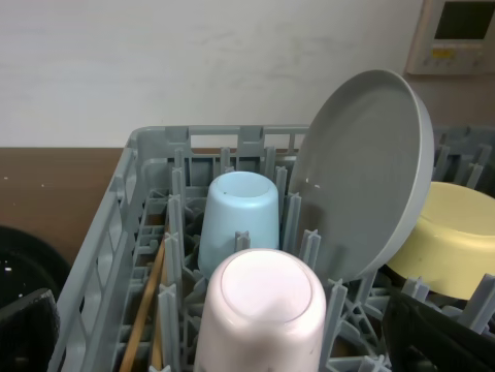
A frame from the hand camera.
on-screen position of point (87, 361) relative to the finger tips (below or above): below
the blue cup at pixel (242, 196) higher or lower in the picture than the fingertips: higher
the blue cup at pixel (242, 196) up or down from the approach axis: down
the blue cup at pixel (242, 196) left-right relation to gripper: right
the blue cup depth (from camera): 269 millimetres
